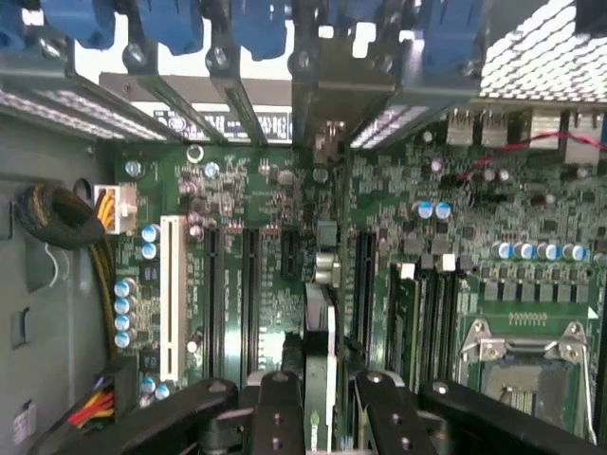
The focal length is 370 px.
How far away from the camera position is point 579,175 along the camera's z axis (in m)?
0.195

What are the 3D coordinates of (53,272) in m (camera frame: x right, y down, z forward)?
(-0.108, 0.018, 0.160)

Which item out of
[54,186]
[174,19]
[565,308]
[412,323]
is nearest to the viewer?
[174,19]

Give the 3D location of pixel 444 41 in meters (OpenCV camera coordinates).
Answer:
(0.031, -0.042, 0.082)

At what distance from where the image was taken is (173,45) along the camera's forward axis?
85mm

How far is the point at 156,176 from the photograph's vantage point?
199 millimetres

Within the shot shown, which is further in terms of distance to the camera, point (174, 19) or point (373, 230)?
point (373, 230)

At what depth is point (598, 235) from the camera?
8.19 inches

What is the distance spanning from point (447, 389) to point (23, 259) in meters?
0.159

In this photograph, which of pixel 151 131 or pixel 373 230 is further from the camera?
pixel 373 230

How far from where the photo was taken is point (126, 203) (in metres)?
0.186

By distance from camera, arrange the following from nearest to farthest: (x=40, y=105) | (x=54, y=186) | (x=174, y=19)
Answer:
(x=174, y=19), (x=40, y=105), (x=54, y=186)

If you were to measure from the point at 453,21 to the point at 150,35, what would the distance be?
0.066m

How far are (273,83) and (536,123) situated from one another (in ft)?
0.463

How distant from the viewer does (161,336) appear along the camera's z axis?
19.3cm

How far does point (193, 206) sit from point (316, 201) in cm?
6.6

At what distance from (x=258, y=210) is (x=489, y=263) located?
0.132 m

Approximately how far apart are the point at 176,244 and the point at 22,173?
0.235 feet

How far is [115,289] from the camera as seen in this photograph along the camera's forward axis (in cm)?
19.6

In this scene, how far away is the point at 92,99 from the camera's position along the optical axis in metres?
0.113

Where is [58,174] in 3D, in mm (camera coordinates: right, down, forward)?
(-107, -25, 162)

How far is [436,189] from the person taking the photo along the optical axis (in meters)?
0.204

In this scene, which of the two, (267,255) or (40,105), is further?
(267,255)
